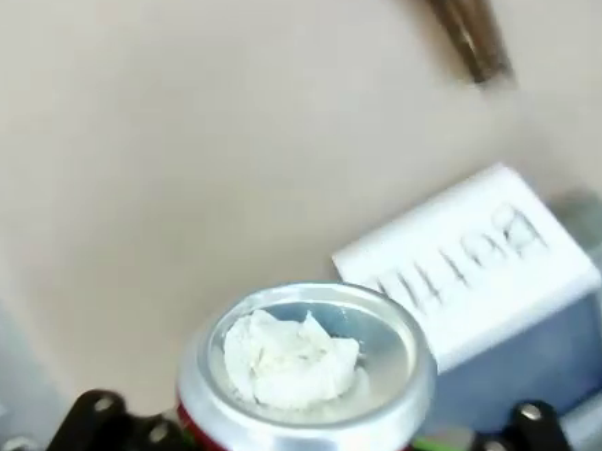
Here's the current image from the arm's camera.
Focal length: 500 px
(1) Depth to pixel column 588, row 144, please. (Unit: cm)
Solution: 32.2 cm
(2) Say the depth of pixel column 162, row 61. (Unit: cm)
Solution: 28.0 cm
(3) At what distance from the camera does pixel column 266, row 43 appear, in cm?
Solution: 28.3 cm
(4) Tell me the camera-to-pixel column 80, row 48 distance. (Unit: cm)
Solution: 27.1 cm
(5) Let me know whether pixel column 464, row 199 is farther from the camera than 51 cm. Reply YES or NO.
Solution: NO
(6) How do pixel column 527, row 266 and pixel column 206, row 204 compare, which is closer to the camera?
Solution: pixel column 527, row 266
